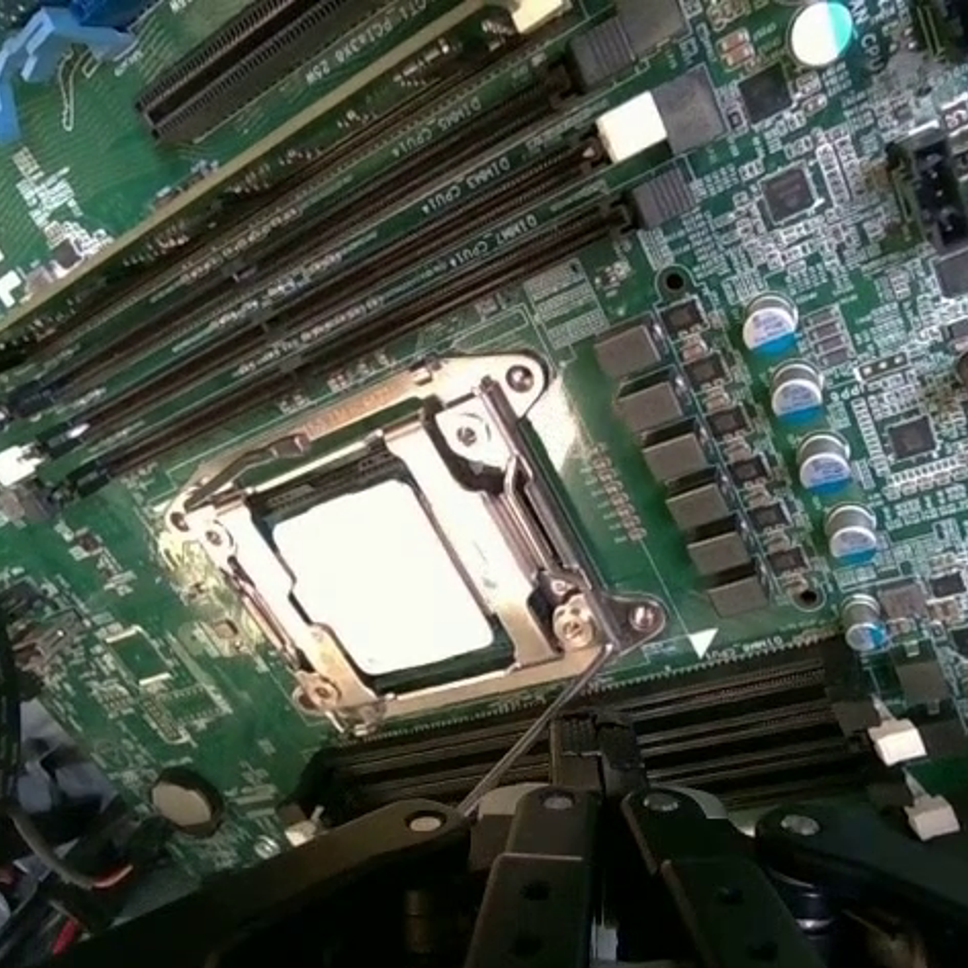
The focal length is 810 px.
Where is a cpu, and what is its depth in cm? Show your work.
Position in the image: (387, 582)
Edge pixels: (329, 499), (422, 663)
Size in pixels = sqrt((422 - 329)^2 + (663 - 499)^2) = 189 px
Physical size ≈ 4.2 cm
Depth = focal length * physical size / size in pixels = 810 * 4.2 / 189 = 18.0 cm
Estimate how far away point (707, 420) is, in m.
0.143
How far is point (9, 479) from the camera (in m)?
0.172
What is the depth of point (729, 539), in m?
0.146
